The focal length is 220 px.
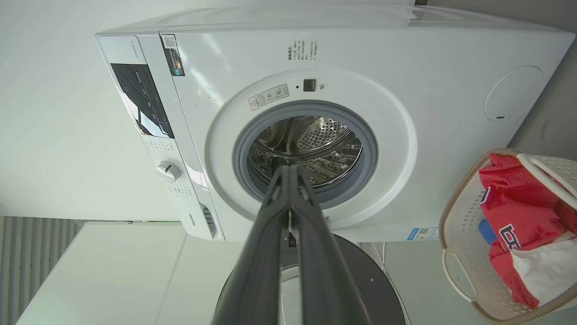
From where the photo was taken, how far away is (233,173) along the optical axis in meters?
0.555

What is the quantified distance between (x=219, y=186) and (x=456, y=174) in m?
0.591

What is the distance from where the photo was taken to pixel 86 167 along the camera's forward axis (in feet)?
3.910

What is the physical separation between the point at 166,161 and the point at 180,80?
218 mm

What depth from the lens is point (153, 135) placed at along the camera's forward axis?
486 mm

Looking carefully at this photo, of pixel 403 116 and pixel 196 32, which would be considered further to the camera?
pixel 403 116

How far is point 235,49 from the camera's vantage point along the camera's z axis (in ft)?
1.190

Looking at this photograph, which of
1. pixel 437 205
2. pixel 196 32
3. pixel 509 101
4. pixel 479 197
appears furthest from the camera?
pixel 437 205

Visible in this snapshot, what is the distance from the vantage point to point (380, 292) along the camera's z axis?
0.557 metres

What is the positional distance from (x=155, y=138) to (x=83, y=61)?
26.93 inches

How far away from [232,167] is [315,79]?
0.282m

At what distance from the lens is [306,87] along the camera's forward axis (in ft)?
1.379

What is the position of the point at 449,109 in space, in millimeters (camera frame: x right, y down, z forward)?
(317, -96, 426)

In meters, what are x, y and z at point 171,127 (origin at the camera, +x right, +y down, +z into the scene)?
(-0.238, -0.066, 0.462)

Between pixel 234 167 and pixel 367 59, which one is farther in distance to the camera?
pixel 234 167

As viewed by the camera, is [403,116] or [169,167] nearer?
[403,116]

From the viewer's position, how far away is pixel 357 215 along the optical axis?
654 mm

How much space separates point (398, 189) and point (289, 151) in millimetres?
452

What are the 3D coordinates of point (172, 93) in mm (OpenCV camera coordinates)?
(-211, -122, 413)

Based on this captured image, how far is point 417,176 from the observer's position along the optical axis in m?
0.534

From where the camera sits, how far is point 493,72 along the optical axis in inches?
15.00

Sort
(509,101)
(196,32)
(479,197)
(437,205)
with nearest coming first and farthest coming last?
1. (196,32)
2. (509,101)
3. (479,197)
4. (437,205)

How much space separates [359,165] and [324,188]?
143 millimetres
